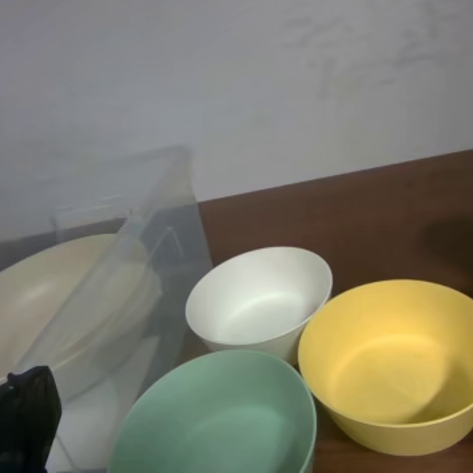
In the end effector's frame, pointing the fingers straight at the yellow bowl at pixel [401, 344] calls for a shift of 9.8 centimetres right and 13.6 centimetres down.
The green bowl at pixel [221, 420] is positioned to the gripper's left.
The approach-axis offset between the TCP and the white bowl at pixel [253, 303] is 26.4 centimetres.
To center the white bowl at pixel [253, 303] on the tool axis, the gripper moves 1.4 centimetres left and 15.6 centimetres down.
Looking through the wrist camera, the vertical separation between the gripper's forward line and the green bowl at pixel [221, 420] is 17.0 centimetres down.
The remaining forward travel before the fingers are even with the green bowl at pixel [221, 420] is 14.4 centimetres.
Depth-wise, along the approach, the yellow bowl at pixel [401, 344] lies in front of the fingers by 18.3 centimetres.
